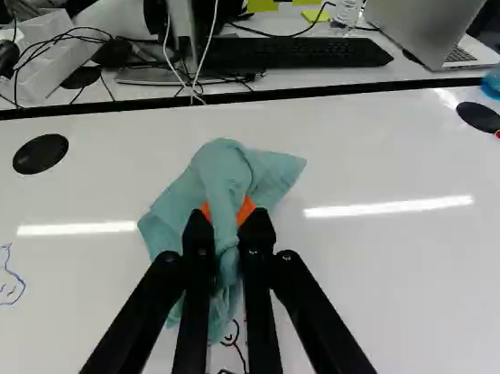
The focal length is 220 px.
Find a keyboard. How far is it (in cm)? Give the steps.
Position in the image: (229, 53)
Edge pixels: (207, 54), (386, 53)
Apparent span = √((386 - 207)² + (54 - 53)²) = 179 px
Physical span ≈ 41.5 cm
Distance = focal length × physical span / apparent span = 220 × 41.5 / 179 = 51.0 cm
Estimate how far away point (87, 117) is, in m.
0.42
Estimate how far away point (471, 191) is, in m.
0.31
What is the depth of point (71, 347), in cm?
21.7
